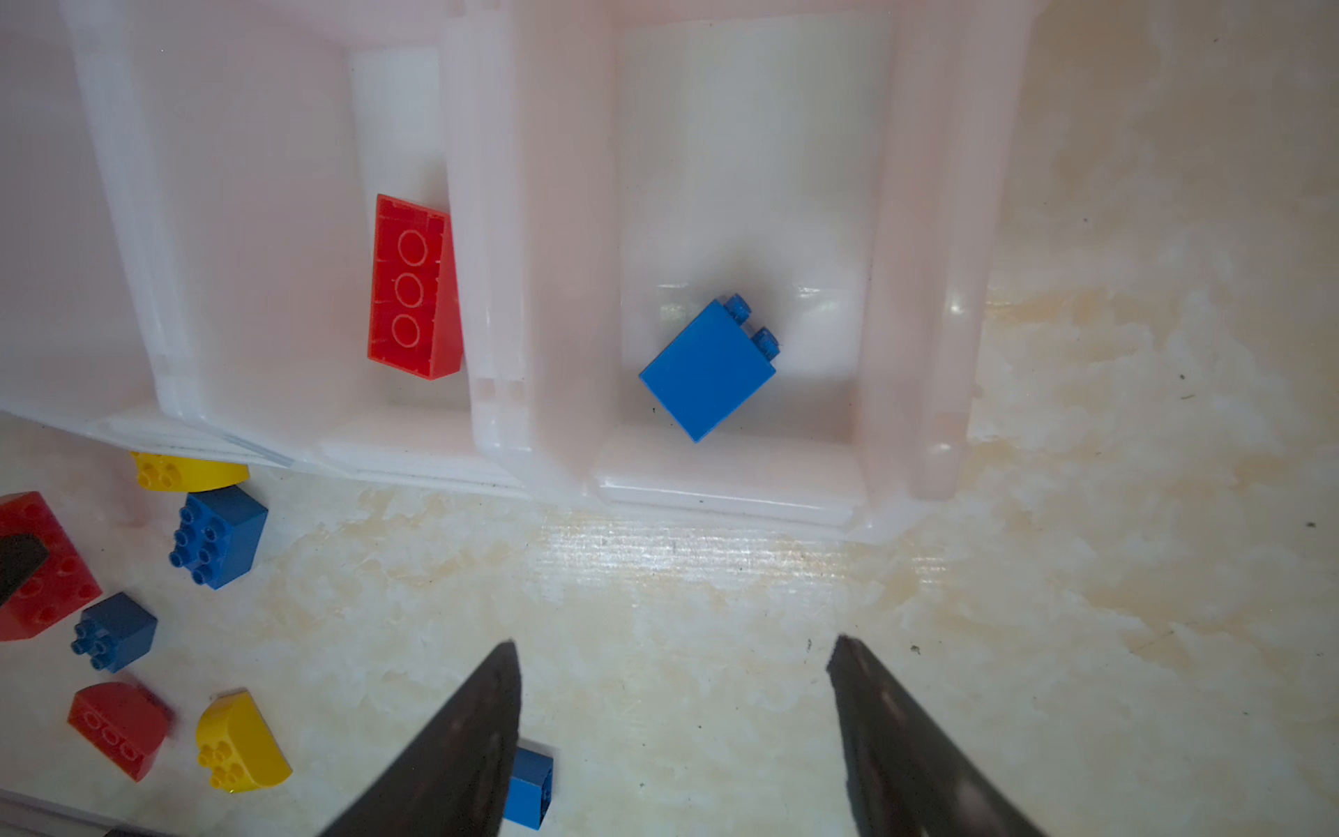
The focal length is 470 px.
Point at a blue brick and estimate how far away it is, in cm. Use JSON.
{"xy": [220, 527], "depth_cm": 25.8}
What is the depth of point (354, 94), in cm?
20.1
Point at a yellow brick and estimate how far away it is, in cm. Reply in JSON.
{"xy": [239, 751], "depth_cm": 30.3}
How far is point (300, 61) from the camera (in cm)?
18.0
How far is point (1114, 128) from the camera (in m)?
0.154
